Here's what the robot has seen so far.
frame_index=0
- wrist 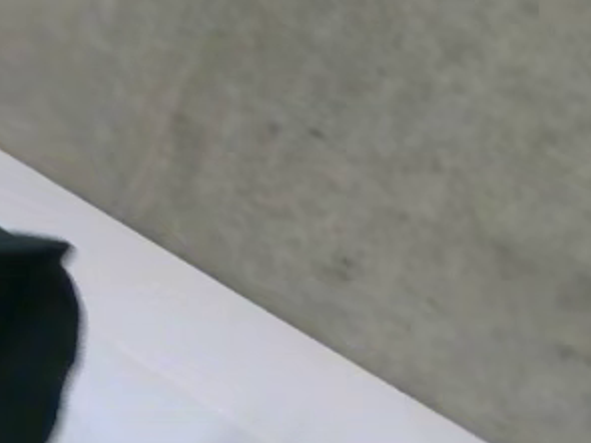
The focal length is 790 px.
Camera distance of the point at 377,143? The depth of the point at 377,143 is 26.7 inches.
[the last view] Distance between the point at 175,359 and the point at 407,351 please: In the real scene, the point at 175,359 and the point at 407,351 are separated by 8.1 inches, point to point.
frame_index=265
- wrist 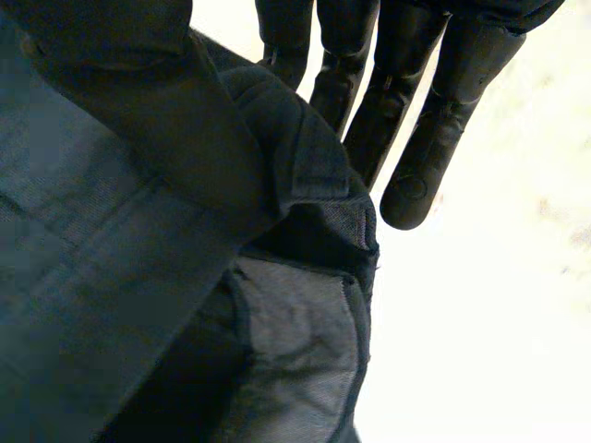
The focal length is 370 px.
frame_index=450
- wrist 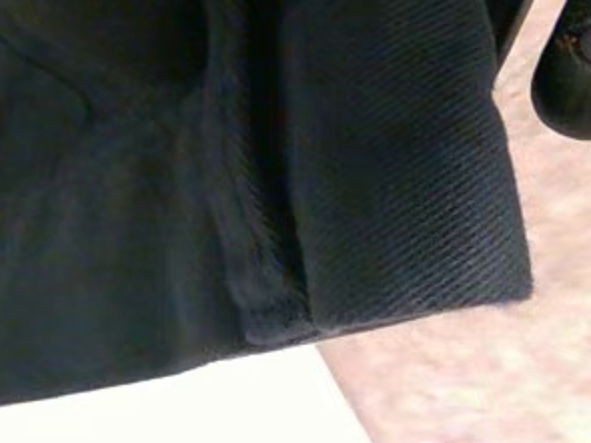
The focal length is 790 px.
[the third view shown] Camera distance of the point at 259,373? From where the picture was taken, the point at 259,373 is about 26.1 inches away.
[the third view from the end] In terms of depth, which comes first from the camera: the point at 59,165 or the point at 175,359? Measured from the camera, the closer of the point at 59,165 and the point at 175,359 is the point at 175,359.
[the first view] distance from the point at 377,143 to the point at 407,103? The estimated distance from the point at 407,103 to the point at 377,143 is 1.7 inches.
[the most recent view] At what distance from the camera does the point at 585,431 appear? In camera coordinates, the point at 585,431 has a depth of 23.9 inches.
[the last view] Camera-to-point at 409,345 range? The photo places the point at 409,345 at a depth of 26.8 inches.
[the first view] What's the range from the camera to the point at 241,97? The depth of the point at 241,97 is 27.7 inches.
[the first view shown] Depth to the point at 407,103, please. The photo places the point at 407,103 at a depth of 26.1 inches.
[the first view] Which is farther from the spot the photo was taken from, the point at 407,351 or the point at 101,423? In terms of distance to the camera, between the point at 407,351 and the point at 101,423 the larger belongs to the point at 407,351.
